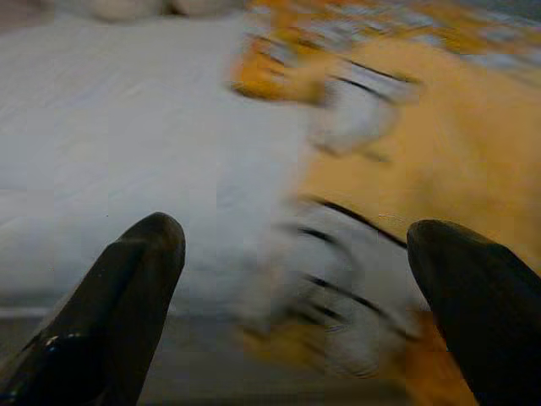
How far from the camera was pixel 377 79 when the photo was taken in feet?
1.34

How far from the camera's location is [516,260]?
0.07 m

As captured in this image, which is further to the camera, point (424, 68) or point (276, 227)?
point (424, 68)

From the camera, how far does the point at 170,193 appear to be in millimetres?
357

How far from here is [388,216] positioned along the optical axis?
31.5 cm

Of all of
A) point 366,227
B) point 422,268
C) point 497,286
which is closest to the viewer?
point 497,286

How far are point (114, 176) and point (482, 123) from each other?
1.277ft

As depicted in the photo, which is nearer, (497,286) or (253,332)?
(497,286)

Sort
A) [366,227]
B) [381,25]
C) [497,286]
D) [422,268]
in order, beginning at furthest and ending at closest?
1. [381,25]
2. [366,227]
3. [422,268]
4. [497,286]

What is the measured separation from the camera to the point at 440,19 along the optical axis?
3.113 ft

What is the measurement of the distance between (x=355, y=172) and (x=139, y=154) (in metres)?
0.25

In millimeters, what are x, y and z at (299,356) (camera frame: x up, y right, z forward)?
(-154, 29, 342)

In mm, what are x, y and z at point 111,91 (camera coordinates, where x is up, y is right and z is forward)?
(178, -259, 554)

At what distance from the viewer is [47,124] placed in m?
0.46

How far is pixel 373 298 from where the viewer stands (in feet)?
1.05

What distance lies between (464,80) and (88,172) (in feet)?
1.40

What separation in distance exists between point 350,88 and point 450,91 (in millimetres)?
109

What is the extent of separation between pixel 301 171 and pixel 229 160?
84 mm

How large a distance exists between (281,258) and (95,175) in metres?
0.23

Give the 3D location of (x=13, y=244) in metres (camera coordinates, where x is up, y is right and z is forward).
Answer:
(-0.042, -0.249, 0.332)

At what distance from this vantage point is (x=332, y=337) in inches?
13.01

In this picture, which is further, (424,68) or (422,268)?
(424,68)

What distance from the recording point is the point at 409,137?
0.35 meters
